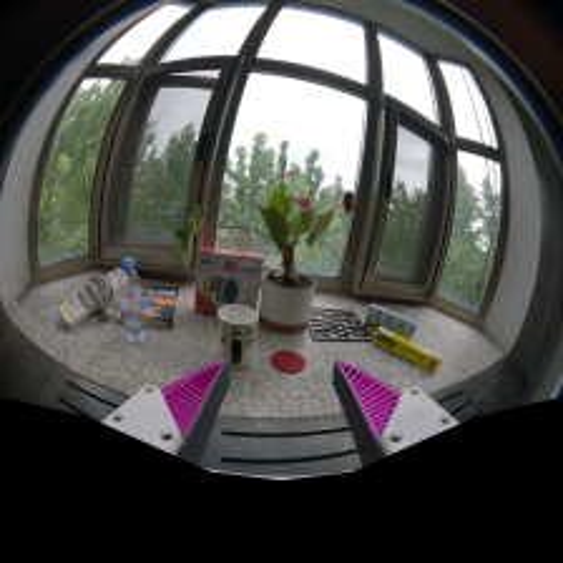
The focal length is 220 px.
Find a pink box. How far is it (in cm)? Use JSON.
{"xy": [227, 277], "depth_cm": 66.5}
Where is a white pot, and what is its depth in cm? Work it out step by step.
Location: (287, 297)
Endpoints: (284, 333), (289, 278)
Size in pixels = √((289 - 284)² + (333 - 278)²) = 55 px
Physical size ≈ 17.1 cm
Depth = focal length × physical size / size in pixels = 220 × 17.1 / 55 = 68.4 cm
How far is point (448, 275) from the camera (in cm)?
108.9
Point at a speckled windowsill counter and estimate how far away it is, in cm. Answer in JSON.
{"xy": [101, 348], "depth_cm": 39.2}
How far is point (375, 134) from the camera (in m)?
0.847
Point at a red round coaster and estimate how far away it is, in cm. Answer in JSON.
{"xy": [290, 363], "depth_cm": 52.9}
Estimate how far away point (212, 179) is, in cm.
84.7
